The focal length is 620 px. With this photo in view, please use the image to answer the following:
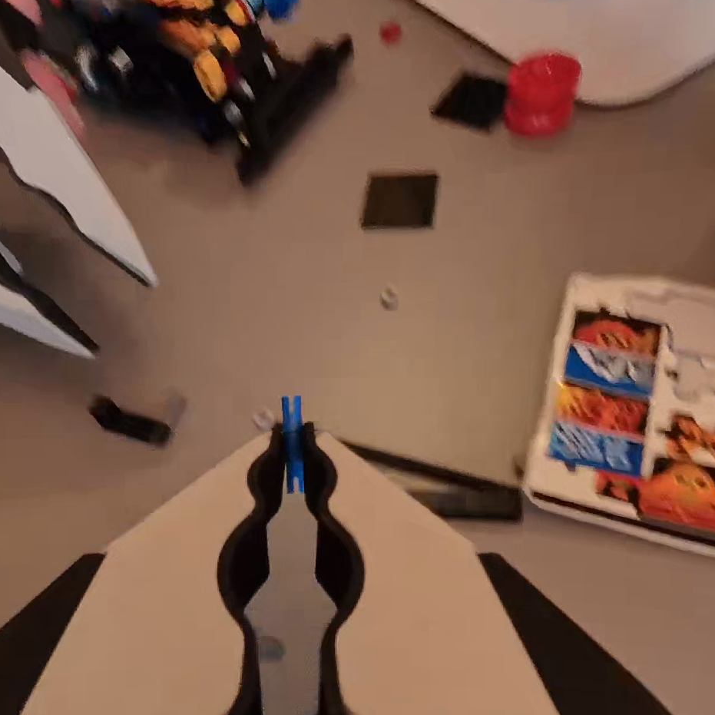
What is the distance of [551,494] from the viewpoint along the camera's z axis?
21.1 centimetres

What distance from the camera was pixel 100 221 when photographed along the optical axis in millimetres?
212

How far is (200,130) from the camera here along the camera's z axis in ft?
1.132

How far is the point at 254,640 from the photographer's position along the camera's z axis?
71 millimetres

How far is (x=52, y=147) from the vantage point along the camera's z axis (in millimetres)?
207

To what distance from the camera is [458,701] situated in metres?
0.066

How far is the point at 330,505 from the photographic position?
102mm

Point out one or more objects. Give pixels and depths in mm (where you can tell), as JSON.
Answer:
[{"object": "red wheel hub", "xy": [542, 92], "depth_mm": 316}, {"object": "small blue pin", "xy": [292, 444]}]

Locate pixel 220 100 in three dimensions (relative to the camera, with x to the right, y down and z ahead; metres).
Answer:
(-0.071, -0.120, 0.336)

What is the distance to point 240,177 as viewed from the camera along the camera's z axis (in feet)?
1.046
